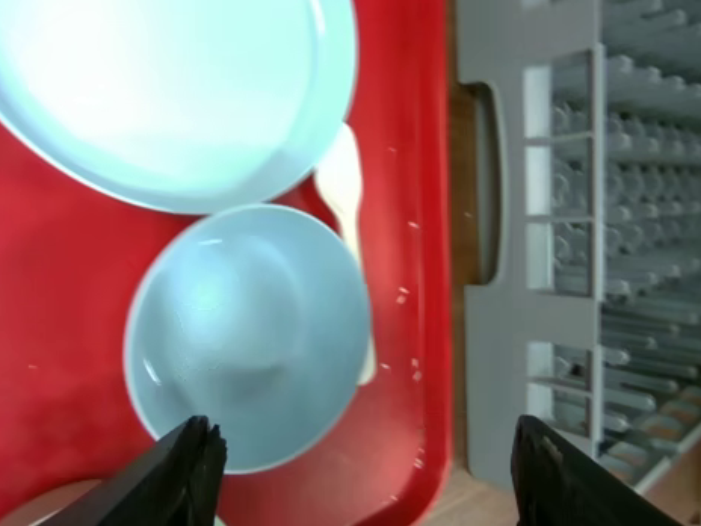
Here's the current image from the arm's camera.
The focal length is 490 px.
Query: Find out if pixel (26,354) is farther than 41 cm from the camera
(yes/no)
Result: No.
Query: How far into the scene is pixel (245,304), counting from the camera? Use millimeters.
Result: Around 260 mm.
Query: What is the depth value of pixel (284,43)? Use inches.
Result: Around 10.5 in.
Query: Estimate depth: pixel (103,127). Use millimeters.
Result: Around 215 mm.
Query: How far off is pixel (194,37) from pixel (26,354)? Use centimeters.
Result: Around 16.0 cm.
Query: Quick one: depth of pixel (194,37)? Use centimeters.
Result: Around 23.7 cm.
